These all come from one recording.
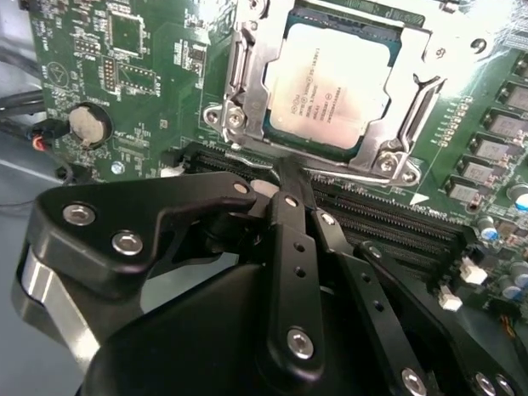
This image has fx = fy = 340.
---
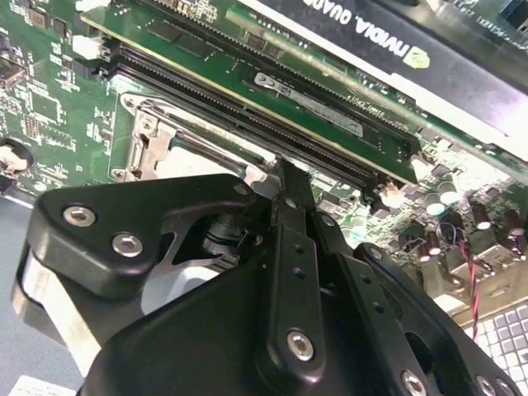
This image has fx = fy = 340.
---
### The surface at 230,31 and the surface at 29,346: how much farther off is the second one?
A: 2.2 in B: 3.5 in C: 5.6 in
A

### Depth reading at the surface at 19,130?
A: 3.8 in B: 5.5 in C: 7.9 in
C

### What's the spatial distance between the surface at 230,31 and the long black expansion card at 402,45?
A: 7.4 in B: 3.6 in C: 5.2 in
B

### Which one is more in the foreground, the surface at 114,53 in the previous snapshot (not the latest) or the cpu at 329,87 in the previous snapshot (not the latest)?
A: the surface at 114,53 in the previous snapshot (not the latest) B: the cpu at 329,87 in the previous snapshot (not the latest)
B

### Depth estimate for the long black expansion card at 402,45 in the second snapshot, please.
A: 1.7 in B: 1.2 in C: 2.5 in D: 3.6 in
C

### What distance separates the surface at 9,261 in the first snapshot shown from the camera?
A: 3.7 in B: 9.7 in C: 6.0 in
C

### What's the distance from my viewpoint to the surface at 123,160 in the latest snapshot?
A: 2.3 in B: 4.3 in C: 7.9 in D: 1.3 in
C

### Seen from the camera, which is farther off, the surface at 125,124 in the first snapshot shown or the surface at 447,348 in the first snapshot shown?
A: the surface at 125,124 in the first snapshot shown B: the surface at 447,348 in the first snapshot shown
A

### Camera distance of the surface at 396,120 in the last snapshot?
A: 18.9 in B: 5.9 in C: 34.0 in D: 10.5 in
B

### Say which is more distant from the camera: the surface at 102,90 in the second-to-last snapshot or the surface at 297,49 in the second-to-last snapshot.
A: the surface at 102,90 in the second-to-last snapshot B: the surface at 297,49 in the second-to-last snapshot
A

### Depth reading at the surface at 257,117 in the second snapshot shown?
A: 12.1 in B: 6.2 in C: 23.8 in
B

